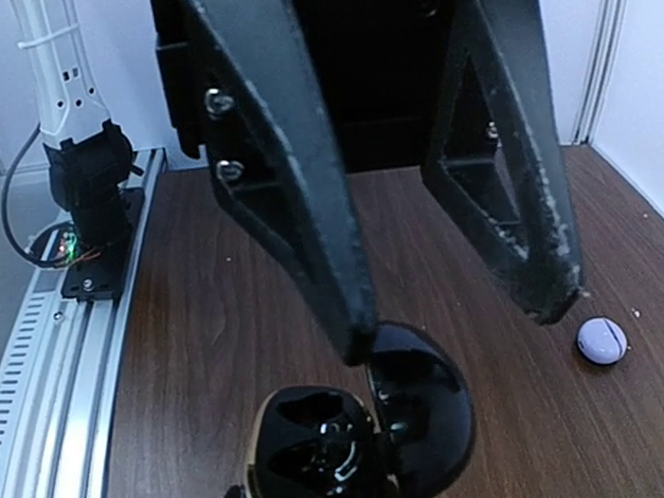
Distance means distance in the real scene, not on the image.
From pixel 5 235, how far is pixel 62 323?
0.691 feet

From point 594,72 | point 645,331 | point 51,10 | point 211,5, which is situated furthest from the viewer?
point 594,72

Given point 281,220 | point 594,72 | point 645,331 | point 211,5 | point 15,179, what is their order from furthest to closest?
point 594,72
point 15,179
point 645,331
point 281,220
point 211,5

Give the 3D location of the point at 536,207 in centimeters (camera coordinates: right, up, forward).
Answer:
(3.6, 0.7, 8.2)

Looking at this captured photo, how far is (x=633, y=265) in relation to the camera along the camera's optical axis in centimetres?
51.8

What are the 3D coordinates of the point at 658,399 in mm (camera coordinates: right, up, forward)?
(310, -141, 376)

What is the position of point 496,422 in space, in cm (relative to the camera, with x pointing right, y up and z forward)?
(13.6, -14.2, 37.0)

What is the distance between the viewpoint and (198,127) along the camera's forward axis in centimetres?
13.1

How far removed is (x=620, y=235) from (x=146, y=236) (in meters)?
0.595

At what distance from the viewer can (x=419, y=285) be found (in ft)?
1.609

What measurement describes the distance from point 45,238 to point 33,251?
26mm

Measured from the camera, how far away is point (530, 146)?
0.271ft

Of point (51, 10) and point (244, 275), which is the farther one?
point (244, 275)

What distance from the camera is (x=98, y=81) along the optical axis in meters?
0.616

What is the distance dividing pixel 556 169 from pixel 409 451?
0.183ft

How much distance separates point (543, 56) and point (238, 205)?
0.079 m

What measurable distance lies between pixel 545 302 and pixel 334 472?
0.159ft

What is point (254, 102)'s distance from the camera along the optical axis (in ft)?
0.264

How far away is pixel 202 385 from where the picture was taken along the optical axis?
39.3cm

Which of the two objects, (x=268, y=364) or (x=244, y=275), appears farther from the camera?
(x=244, y=275)

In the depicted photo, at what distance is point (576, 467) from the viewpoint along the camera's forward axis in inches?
13.12

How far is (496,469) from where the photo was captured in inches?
13.28

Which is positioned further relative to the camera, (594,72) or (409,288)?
(594,72)
